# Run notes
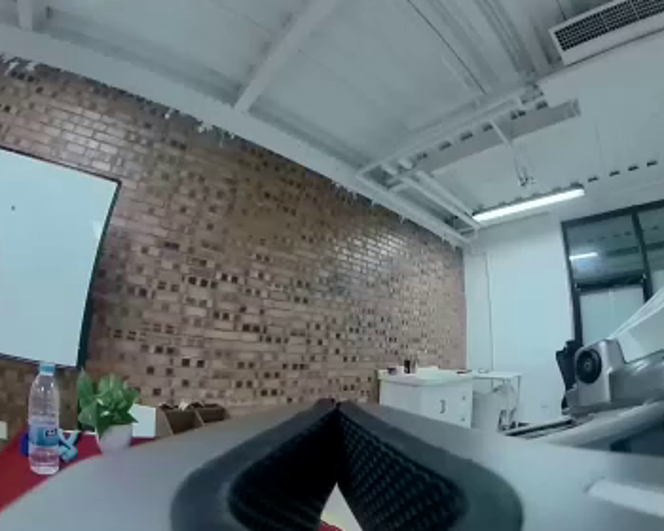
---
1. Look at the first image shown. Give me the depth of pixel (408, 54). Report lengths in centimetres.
170 centimeters
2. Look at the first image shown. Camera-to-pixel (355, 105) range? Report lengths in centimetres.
221 centimeters
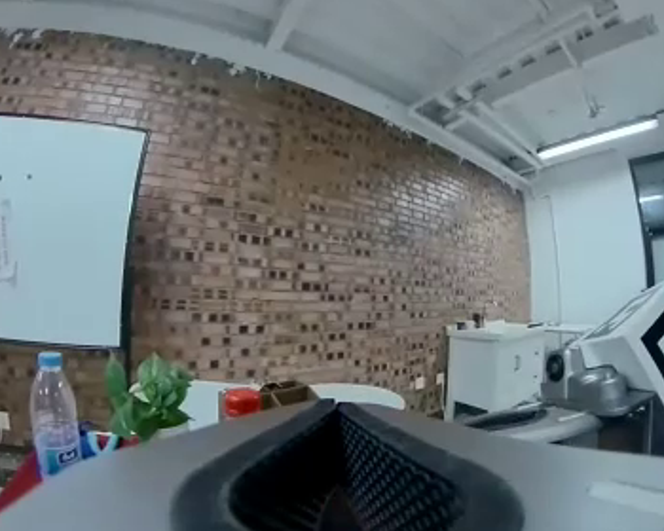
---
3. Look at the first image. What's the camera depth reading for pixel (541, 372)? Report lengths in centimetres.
296 centimeters
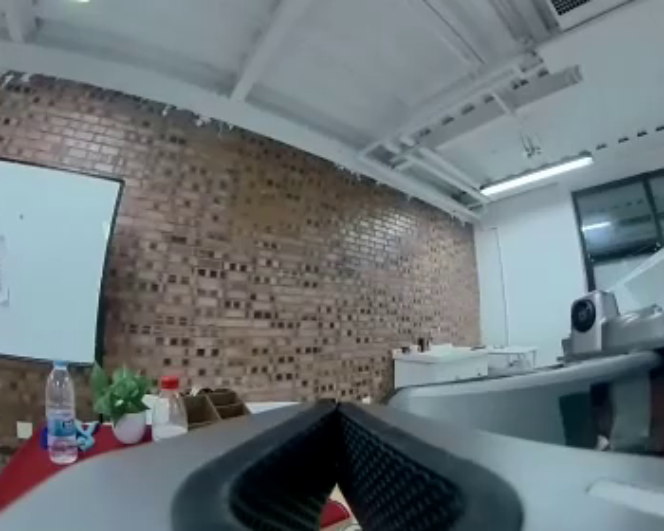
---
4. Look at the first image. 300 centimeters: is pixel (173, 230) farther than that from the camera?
No
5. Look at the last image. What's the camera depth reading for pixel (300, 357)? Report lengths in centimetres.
203 centimeters
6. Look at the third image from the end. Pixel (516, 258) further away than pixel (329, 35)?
Yes
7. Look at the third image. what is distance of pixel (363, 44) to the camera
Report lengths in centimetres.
174 centimeters
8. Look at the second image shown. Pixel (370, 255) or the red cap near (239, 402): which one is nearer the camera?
The red cap near (239, 402)
